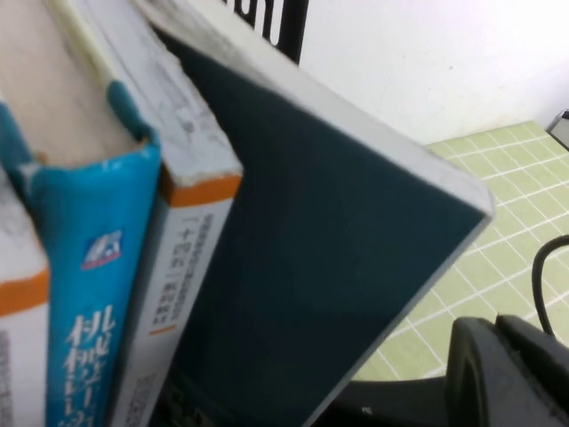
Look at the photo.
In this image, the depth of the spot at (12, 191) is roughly 6.5 centimetres.
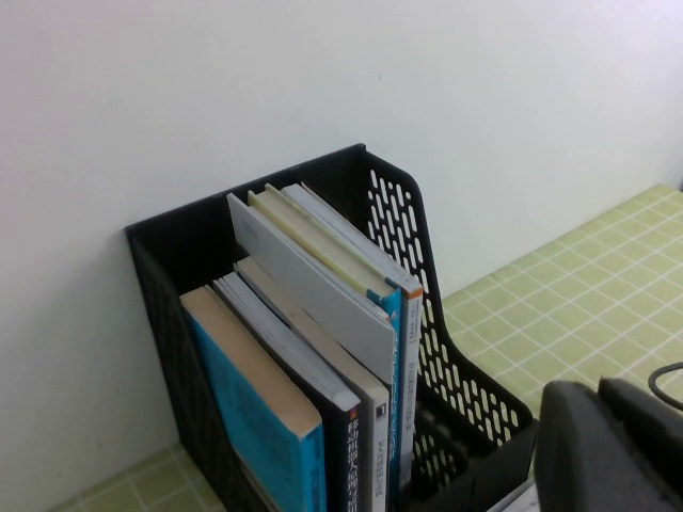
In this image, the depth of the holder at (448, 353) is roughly 65.6 centimetres.
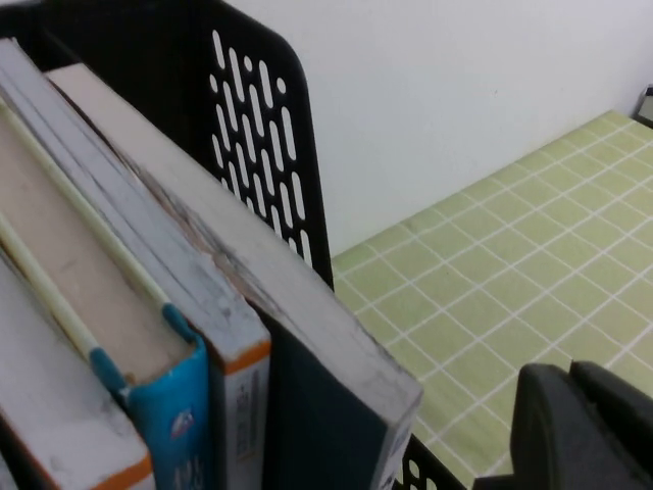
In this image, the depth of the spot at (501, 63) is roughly 58.0 centimetres.
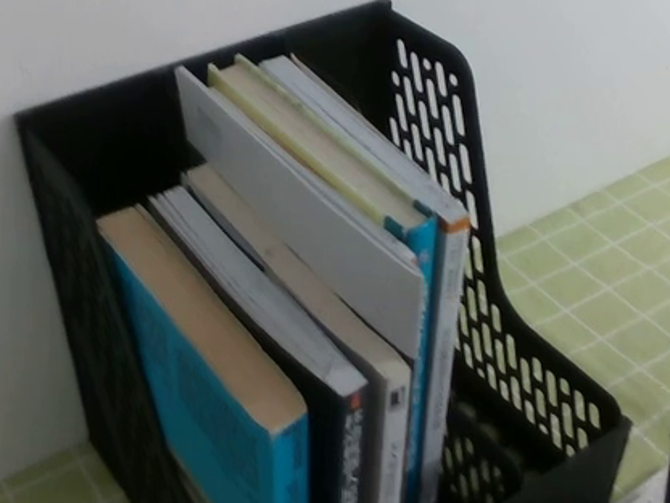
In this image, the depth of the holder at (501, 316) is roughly 65.5 centimetres.
